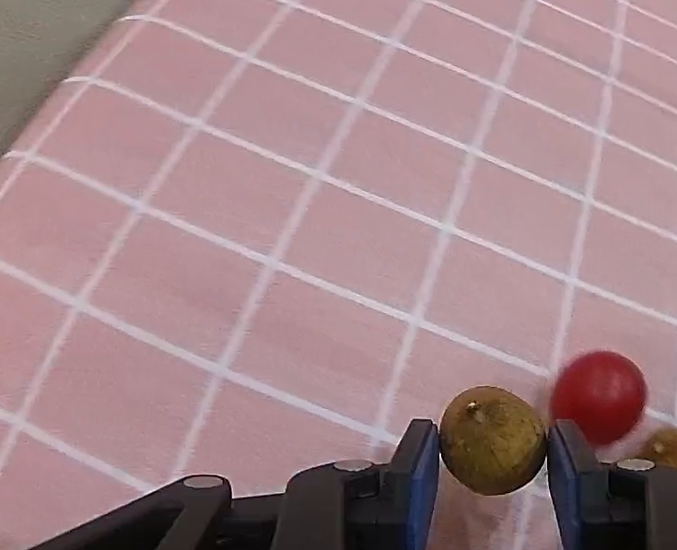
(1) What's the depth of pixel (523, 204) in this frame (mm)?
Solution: approx. 241 millimetres
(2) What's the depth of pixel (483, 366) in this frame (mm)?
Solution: approx. 206 millimetres
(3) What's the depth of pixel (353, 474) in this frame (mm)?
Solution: approx. 110 millimetres
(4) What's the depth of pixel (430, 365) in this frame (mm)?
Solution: approx. 204 millimetres
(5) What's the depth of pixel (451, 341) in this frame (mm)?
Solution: approx. 209 millimetres
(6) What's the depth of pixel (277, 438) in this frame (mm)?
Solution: approx. 185 millimetres
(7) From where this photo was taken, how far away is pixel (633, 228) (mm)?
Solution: approx. 245 millimetres
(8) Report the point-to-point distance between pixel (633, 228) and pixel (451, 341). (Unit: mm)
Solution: approx. 94 millimetres
